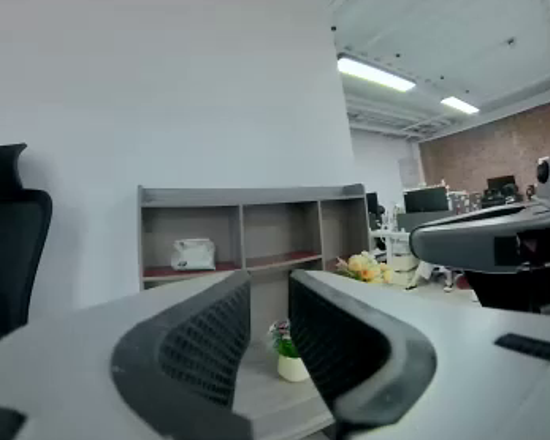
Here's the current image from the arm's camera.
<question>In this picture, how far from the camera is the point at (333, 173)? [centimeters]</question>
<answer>approx. 108.0 cm</answer>
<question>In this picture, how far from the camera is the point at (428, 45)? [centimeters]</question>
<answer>approx. 189.9 cm</answer>
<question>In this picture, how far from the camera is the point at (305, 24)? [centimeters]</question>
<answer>approx. 101.4 cm</answer>
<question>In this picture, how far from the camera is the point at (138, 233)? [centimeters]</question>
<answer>approx. 62.8 cm</answer>
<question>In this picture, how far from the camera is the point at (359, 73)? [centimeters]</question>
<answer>approx. 190.5 cm</answer>
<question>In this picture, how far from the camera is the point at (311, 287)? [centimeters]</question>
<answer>approx. 9.8 cm</answer>
